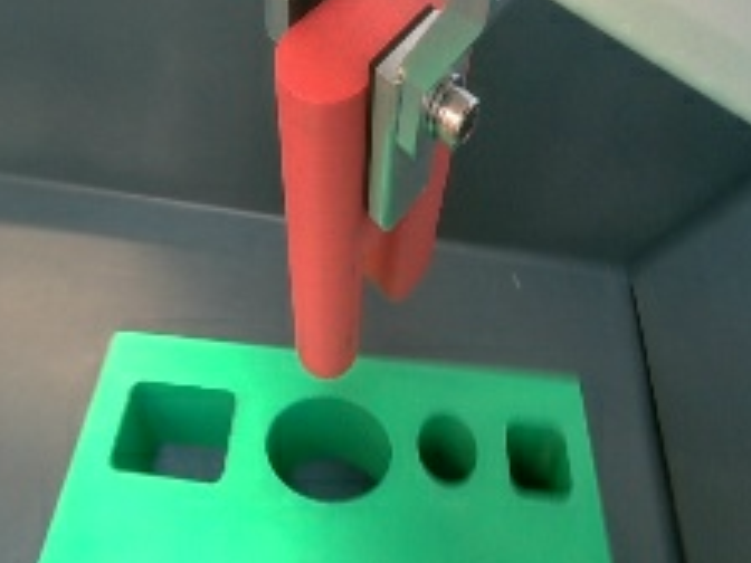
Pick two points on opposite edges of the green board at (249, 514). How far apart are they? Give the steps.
True size ≈ 22.7 cm
Edges: (55, 514), (598, 514)
Size in the image = 598 - 55 = 543 px
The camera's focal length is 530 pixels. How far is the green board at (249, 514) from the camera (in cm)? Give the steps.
Distance from the camera = focal length · true size / size in the image = 530 · 22.7 / 543 = 22.2 cm
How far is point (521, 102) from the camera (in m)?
0.306
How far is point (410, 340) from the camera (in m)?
0.318
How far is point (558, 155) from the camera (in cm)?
31.5
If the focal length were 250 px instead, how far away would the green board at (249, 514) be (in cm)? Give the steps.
Distance from the camera = focal length · true size / size in the image = 250 · 22.7 / 543 = 10.5 cm
